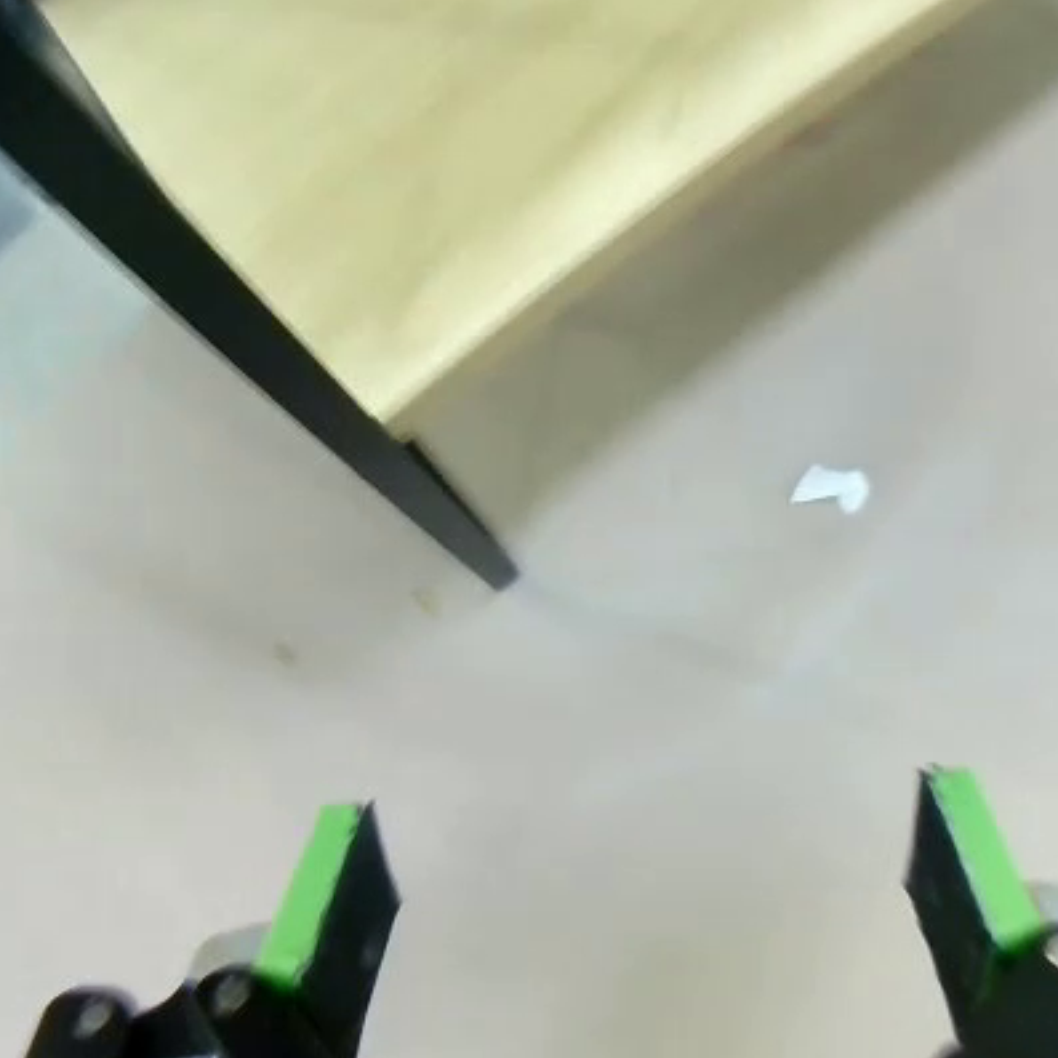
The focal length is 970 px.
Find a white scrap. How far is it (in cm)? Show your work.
Location: (822, 486)
Edges: (801, 481), (869, 495)
Size in pixels = √((869 - 801)² + (495 - 481)²) = 69 px
Real size ≈ 2.6 cm
Depth = focal length · real size / size in pixels = 970 · 2.6 / 69 = 36.6 cm
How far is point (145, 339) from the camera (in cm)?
39.5
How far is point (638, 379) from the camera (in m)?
0.361
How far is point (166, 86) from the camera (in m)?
0.221
